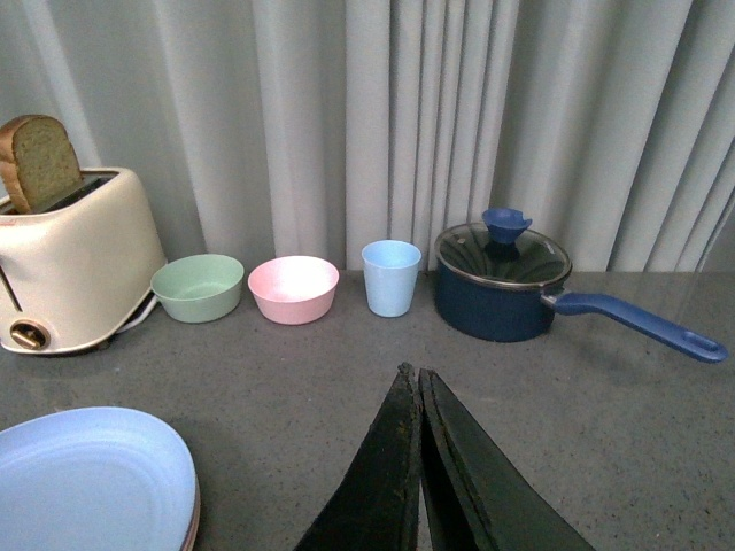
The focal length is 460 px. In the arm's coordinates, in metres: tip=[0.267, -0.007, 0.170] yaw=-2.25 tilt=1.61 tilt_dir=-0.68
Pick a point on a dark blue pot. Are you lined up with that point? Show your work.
Dark blue pot: at (505, 288)
Spot straight below the gripper: below the image
Error right in the image ~ 0.139 m
Error up in the image ~ 0.373 m
Image right, in the arm's axes = (cos(yaw), sin(yaw)) = (cos(-2.25), sin(-2.25)) = (-0.628, -0.778)
Image up, in the arm's axes = (-sin(yaw), cos(yaw)) = (0.778, -0.628)
Move = error right * image right + error up * image up = 0.139 * (-0.628, -0.778) + 0.373 * (0.778, -0.628) = (0.203, -0.342) m
Target = tip + move = (0.267, -0.007) + (0.203, -0.342) = (0.470, -0.349) m
Distance to move = sqrt(0.203**2 + (-0.342)**2) = 0.398 m
Lined up (within 0.02 m)? 0.398 >= 0.02, so no
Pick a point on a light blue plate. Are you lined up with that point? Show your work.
Light blue plate: at (87, 478)
Spot straight below the gripper: below the image
Error right in the image ~ -0.244 m
Error up in the image ~ 0.172 m
Image right, in the arm's axes = (cos(yaw), sin(yaw)) = (cos(-2.25), sin(-2.25)) = (-0.628, -0.778)
Image up, in the arm's axes = (-sin(yaw), cos(yaw)) = (0.778, -0.628)
Move = error right * image right + error up * image up = -0.244 * (-0.628, -0.778) + 0.172 * (0.778, -0.628) = (0.287, 0.082) m
Target = tip + move = (0.267, -0.007) + (0.287, 0.082) = (0.554, 0.075) m
Distance to move = sqrt(0.287**2 + 0.082**2) = 0.298 m
Lined up (within 0.02 m)? 0.298 >= 0.02, so no
